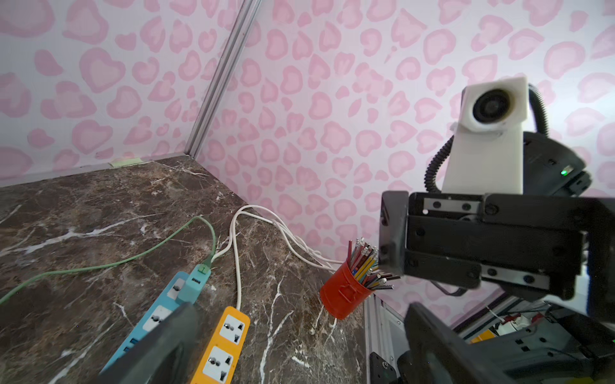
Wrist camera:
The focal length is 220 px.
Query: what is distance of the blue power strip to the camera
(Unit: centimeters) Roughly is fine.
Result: 31
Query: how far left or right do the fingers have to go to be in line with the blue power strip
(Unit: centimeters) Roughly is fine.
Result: 17 to the left
